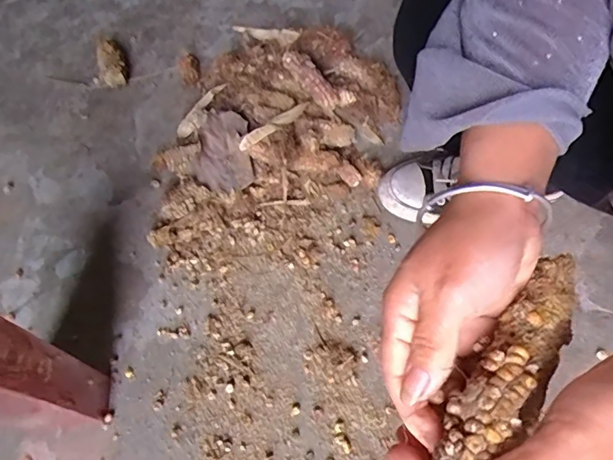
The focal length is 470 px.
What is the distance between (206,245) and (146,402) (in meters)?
0.19

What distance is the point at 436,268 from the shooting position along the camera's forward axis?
0.21 metres

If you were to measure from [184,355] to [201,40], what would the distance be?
53.2cm

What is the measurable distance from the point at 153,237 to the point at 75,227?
0.376ft

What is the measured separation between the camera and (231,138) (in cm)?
60.3

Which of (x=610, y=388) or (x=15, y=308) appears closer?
(x=610, y=388)

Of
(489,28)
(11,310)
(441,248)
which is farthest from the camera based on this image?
(11,310)

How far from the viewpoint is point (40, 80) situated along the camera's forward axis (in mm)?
744

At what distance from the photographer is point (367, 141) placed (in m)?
0.66

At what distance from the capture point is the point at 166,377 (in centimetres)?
51.3

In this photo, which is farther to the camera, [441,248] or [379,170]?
[379,170]

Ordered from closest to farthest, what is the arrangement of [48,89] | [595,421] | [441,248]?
[595,421] < [441,248] < [48,89]

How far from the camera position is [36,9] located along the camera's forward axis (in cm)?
84.4

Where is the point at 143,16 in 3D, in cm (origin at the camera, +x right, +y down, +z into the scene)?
(-28.7, -37.5, 84.0)

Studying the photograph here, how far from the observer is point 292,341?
529 millimetres

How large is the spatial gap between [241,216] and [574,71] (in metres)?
0.43

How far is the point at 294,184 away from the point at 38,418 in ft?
1.23

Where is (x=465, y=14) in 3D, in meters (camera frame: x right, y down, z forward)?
(0.088, -0.119, 0.260)

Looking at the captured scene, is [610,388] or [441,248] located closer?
[610,388]

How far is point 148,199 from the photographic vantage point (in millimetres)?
630

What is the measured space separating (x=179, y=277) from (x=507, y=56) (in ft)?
1.47

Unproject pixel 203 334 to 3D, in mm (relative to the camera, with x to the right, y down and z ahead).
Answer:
(-116, 118, 535)

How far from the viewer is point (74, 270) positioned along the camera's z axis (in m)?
0.58
